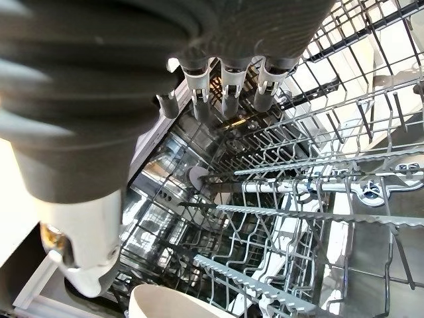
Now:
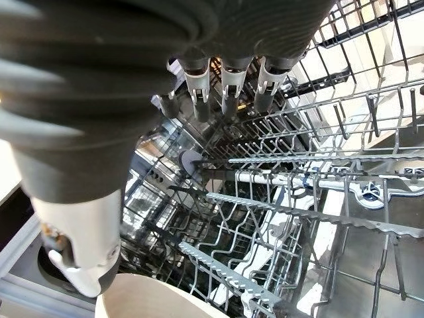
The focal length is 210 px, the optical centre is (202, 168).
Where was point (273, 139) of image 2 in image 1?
[275, 149]
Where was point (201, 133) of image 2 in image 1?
[204, 149]
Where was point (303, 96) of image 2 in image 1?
[298, 106]
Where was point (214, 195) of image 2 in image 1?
[224, 206]
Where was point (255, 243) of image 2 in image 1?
[267, 251]
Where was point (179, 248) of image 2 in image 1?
[194, 262]
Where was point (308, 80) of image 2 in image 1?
[301, 92]
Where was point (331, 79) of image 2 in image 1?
[323, 89]
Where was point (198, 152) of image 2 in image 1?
[204, 168]
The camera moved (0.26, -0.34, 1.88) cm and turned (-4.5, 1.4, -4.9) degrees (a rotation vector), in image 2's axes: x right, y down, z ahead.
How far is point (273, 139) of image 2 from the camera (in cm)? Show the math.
Match in image 1: (275, 149)
Lens distortion: small
Corrected for the turn = (275, 149) rotated by (4.5, -1.4, 4.9) degrees = (272, 139)
Disparity in x = 272 - 273 = -1 px, too small to triangulate
Depth ≈ 39.9 cm
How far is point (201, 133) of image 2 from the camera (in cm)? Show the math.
Match in image 1: (204, 149)
Lens distortion: small
Corrected for the turn = (204, 149) rotated by (4.5, -1.4, 4.9) degrees = (201, 132)
Disparity in y = 132 - 133 = -1 px, too small to triangulate
Depth ≈ 47.7 cm
